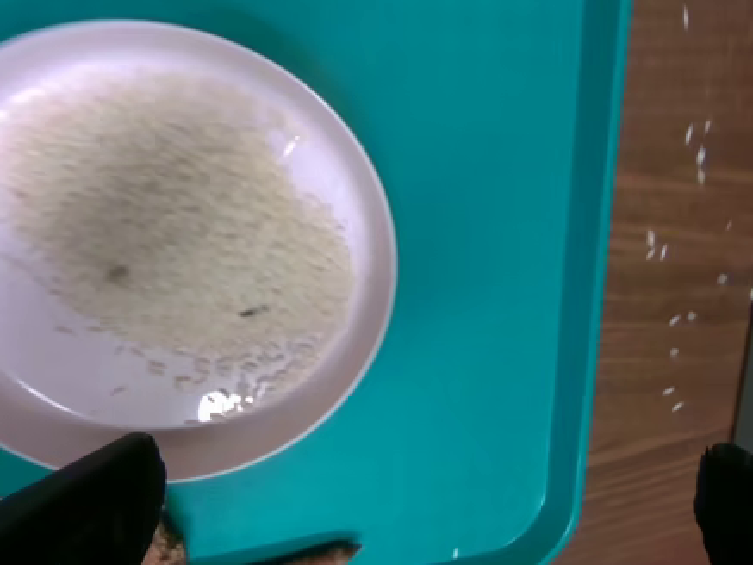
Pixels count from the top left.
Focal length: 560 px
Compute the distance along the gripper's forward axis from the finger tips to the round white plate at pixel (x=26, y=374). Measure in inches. The round white plate at pixel (x=26, y=374) is 4.4 in ahead.
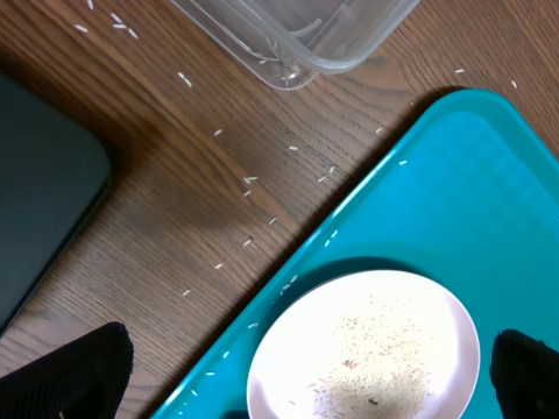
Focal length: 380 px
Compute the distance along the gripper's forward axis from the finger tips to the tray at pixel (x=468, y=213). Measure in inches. The tray at pixel (x=468, y=213) is 7.7 in ahead.
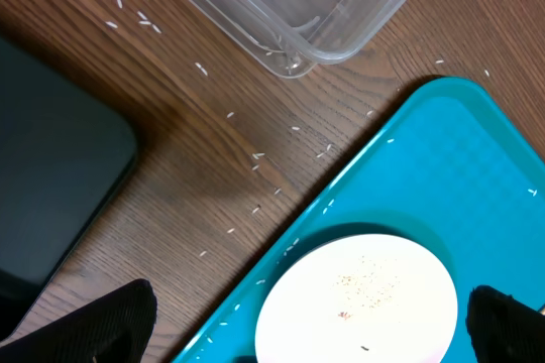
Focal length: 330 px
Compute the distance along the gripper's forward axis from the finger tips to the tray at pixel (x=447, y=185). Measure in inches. The tray at pixel (x=447, y=185) is 7.7 in ahead.
